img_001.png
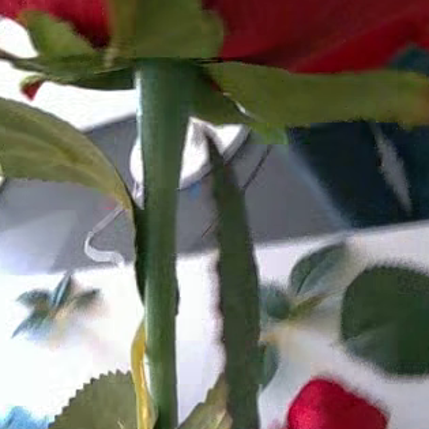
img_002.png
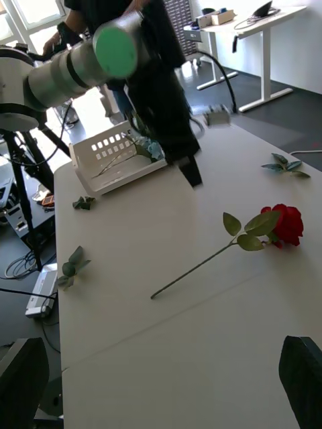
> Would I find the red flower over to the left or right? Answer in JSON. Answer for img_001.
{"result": "right"}
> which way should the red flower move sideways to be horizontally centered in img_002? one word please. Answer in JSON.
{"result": "left"}
